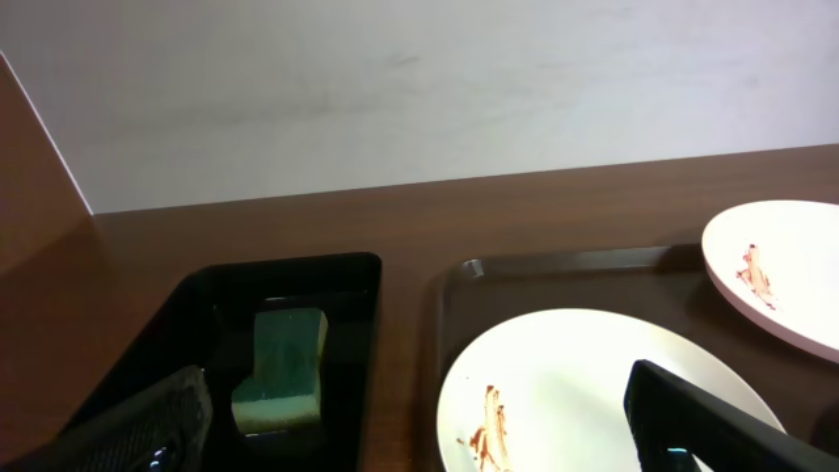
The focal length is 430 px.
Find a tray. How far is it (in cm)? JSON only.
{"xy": [197, 333], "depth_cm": 37.9}
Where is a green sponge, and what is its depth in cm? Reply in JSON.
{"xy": [275, 399], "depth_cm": 27.5}
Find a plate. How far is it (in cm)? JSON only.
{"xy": [555, 358], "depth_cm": 30.8}
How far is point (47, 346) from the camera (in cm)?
39.4
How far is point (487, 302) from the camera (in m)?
0.378
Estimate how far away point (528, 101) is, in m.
0.570
